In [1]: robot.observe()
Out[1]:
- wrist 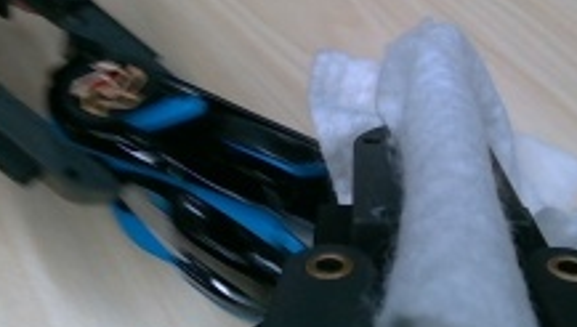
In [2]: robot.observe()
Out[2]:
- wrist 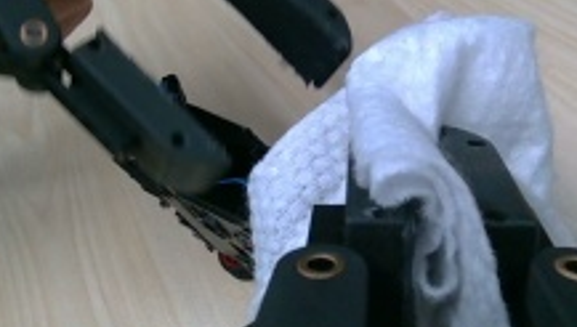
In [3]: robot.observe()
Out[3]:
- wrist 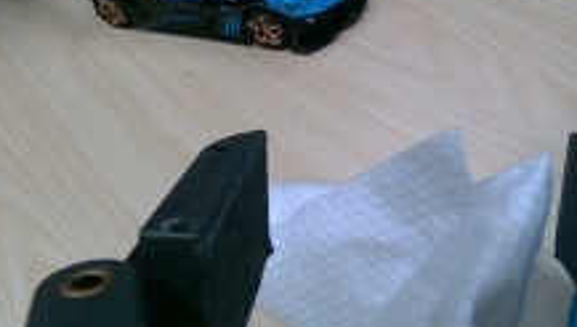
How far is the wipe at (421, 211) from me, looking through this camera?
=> 16.4 centimeters
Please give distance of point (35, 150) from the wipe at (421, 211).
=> 17.4 centimeters
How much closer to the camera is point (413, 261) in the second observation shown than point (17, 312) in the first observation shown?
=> 11.3 centimeters
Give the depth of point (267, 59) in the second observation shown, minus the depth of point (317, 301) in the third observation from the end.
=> 23.0 centimeters
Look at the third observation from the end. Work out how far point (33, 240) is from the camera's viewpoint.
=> 20.4 centimeters
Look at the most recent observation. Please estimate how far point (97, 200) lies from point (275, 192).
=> 7.3 centimeters
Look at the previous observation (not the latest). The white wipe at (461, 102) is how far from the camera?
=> 10.7 centimeters
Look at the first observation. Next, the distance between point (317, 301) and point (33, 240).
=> 16.4 centimeters
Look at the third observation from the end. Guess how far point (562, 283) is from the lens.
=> 6.5 centimeters
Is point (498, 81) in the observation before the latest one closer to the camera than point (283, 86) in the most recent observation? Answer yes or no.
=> yes
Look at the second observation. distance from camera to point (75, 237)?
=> 26.4 centimeters
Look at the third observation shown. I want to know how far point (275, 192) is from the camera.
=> 20.6 centimeters
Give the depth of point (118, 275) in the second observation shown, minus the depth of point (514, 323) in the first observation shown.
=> 18.0 centimeters
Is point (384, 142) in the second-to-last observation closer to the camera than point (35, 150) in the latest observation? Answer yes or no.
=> yes
